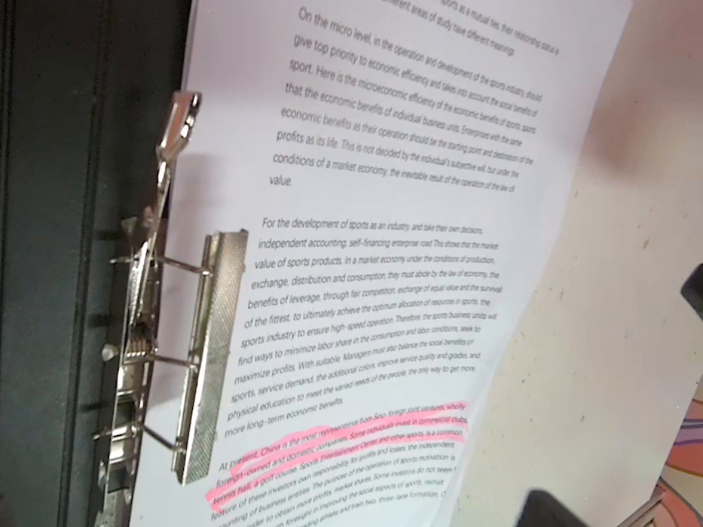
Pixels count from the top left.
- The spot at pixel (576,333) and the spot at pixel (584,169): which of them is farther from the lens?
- the spot at pixel (576,333)
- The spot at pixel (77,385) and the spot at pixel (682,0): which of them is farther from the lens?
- the spot at pixel (682,0)
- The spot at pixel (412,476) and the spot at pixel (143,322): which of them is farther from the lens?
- the spot at pixel (412,476)
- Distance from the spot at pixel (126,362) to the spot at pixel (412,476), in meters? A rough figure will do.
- 0.19 m
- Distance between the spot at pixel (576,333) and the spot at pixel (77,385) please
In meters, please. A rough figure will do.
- 0.33 m
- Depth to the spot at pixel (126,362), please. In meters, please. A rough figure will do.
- 0.13 m
